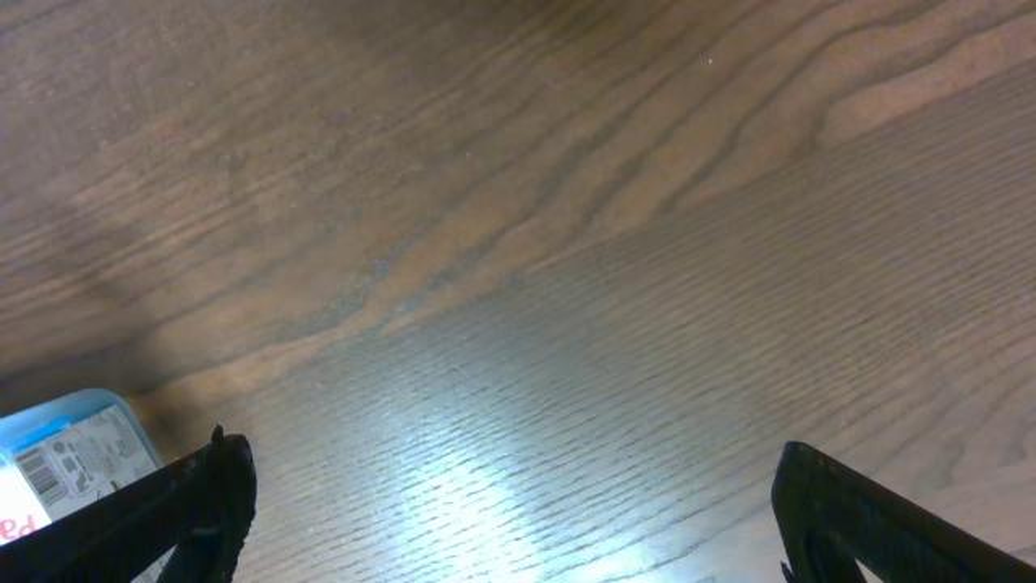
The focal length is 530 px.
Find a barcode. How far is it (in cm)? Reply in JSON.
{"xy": [38, 470], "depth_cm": 20.6}
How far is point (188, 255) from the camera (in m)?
0.25
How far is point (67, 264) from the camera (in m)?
0.25
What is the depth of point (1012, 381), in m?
0.25
